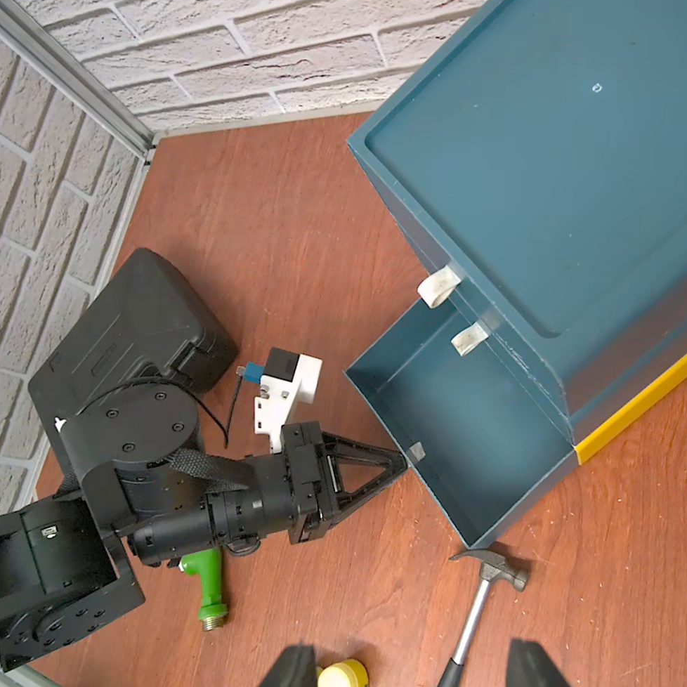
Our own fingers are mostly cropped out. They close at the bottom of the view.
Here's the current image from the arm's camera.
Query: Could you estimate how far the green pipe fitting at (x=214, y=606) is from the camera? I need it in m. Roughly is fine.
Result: About 0.47 m
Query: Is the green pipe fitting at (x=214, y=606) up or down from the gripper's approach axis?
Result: Down
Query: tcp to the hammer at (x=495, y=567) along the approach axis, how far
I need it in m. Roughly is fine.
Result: About 0.22 m
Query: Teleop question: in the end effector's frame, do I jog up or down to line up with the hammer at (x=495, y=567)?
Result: Down
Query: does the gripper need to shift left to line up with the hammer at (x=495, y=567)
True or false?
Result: False
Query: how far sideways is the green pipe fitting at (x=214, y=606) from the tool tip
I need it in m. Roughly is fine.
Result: Left: 0.20 m
